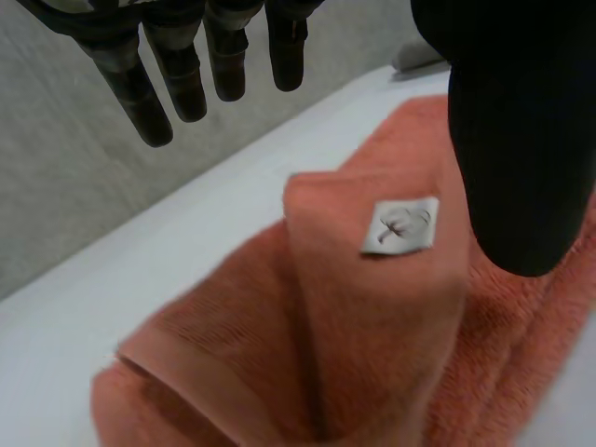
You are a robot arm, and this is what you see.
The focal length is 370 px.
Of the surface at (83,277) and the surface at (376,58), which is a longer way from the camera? surface at (376,58)
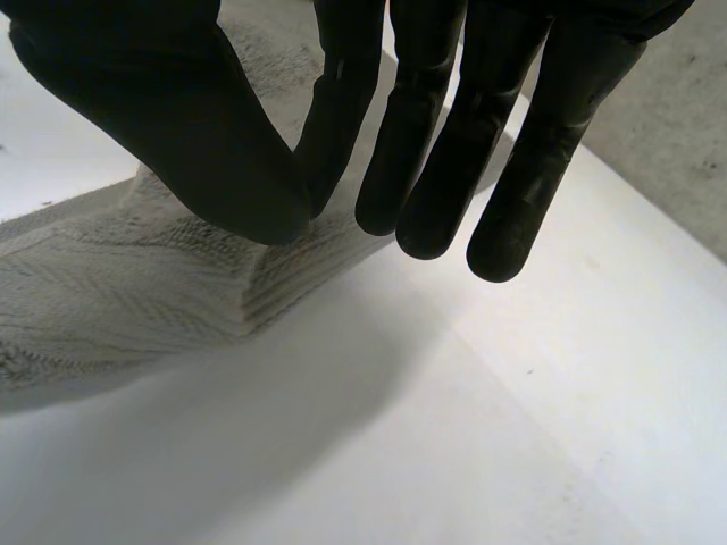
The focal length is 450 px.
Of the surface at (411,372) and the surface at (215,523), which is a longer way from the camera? surface at (411,372)
